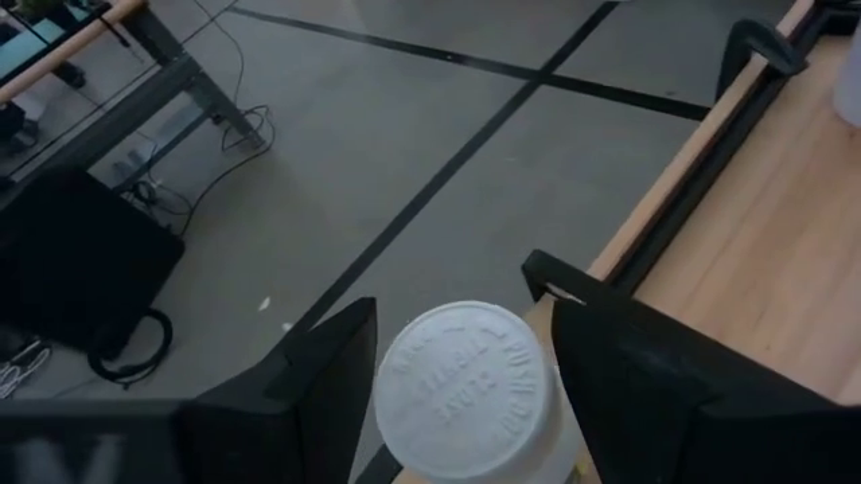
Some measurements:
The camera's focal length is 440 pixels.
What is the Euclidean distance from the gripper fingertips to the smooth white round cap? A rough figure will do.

2 centimetres

